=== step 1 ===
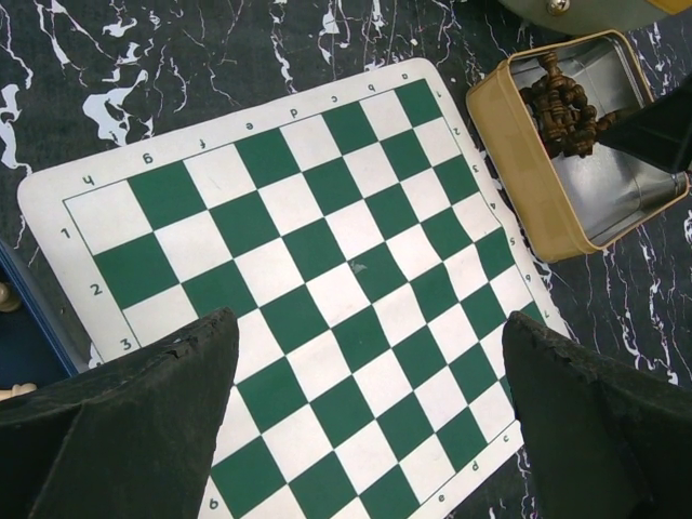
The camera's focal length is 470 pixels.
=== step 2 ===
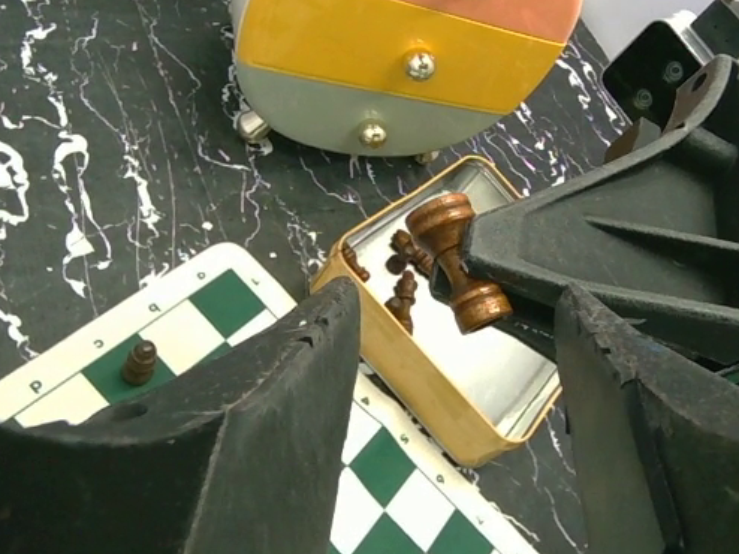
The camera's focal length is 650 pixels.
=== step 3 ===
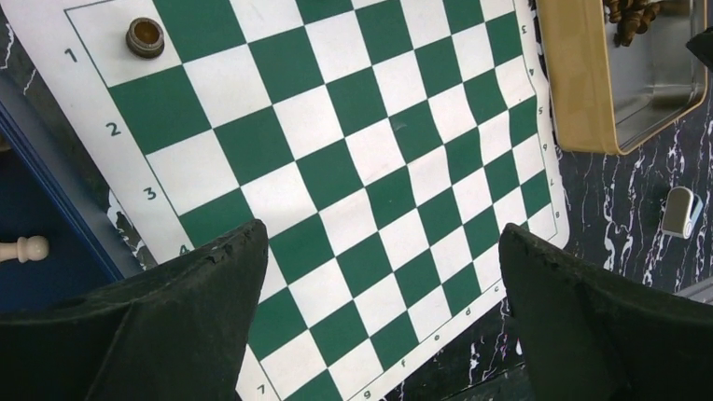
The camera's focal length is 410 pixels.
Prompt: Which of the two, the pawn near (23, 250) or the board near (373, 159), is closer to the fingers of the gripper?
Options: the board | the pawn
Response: the board

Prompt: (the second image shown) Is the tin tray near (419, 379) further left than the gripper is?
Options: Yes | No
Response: Yes

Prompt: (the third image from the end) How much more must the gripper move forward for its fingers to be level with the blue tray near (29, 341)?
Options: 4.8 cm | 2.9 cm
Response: 4.8 cm

